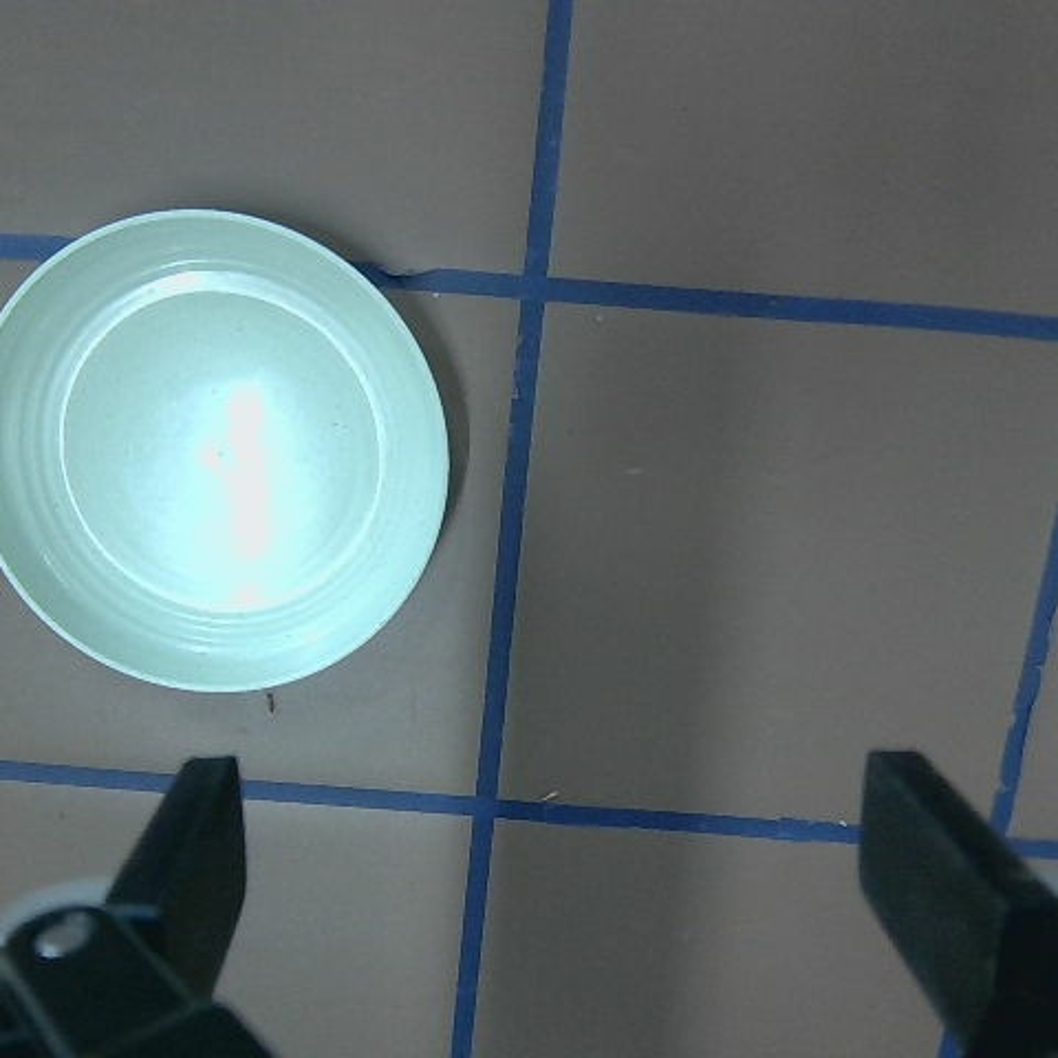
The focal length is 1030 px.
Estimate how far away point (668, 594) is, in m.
0.457
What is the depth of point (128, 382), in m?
0.432
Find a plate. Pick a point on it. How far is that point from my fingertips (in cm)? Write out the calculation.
Where the fingertips would meet: at (550, 776), depth ~ 15.9 cm
Plate: at (206, 446), depth ~ 43.9 cm
Forward = object depth - fingertip depth = 43.9 - 15.9 = 28.0 cm
Right of the fingertips ~ -12.7 cm
Down from the fingertips ~ -7.3 cm
Total distance = sqrt(forward**2 + right**2 + down**2) = sqrt(28.0**2 + (-12.7)**2 + (-7.3)**2) = 31.6 cm
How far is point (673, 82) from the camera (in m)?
0.410
